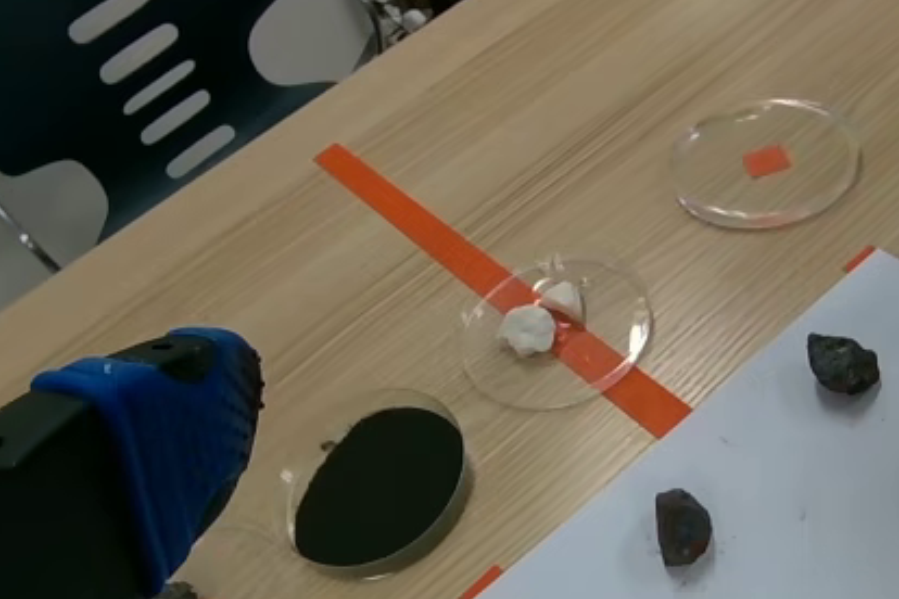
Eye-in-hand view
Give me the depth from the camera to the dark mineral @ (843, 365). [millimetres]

324 mm.

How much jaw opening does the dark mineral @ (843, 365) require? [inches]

1.0 in.

